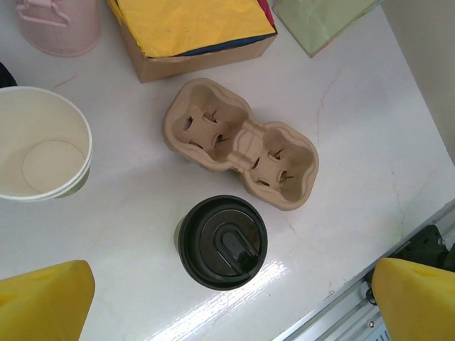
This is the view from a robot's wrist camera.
To fit around the black lid seen at 223,234, the fingers should spread 8.3 cm.
